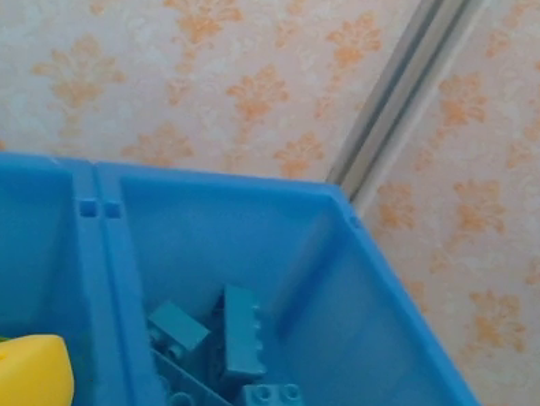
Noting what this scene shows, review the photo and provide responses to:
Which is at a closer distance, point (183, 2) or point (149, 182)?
point (149, 182)

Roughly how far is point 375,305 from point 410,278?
0.233 meters

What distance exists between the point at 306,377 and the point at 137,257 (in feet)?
0.421

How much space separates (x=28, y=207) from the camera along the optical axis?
10.26 inches

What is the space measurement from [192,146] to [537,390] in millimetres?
337

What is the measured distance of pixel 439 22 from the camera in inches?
17.42

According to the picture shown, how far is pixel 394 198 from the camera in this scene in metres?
0.532

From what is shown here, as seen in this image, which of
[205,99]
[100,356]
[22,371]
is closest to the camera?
[22,371]

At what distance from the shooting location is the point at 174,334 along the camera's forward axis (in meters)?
0.311

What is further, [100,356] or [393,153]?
[393,153]

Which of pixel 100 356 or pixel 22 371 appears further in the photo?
pixel 100 356

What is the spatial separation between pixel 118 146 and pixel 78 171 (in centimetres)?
16.4

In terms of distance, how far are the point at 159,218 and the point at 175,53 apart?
0.149 metres

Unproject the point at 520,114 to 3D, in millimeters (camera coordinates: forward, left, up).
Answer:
(417, -202, 72)

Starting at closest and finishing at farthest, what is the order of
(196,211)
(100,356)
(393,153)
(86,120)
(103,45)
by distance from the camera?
(100,356)
(196,211)
(103,45)
(86,120)
(393,153)

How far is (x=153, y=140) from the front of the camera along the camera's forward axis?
1.424 ft

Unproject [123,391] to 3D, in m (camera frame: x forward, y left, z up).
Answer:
(0.187, 0.048, -0.062)

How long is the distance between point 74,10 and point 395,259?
36.1cm

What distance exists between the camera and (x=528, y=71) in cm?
40.9

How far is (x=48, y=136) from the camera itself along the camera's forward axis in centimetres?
38.8

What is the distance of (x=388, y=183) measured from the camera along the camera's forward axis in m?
0.537

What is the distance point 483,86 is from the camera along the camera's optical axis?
1.456 feet

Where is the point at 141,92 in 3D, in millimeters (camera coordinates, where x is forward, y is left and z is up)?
(399, 95, 82)
